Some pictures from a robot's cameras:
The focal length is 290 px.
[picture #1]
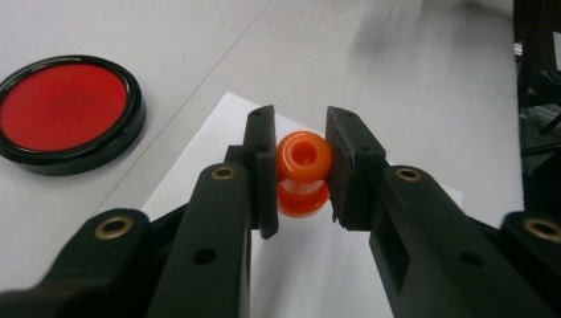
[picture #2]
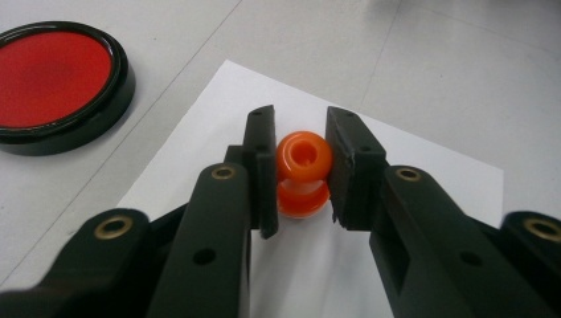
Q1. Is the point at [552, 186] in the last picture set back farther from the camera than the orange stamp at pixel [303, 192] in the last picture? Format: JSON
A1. {"estimate": true}

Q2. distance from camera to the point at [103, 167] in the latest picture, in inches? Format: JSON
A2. {"estimate_in": 4.7}

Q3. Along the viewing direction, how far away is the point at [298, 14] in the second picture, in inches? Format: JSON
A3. {"estimate_in": 6.9}

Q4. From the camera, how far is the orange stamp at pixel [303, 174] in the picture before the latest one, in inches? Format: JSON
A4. {"estimate_in": 3.8}

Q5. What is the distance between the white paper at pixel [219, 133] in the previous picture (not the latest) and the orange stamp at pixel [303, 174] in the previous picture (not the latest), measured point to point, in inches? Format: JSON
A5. {"estimate_in": 3.1}

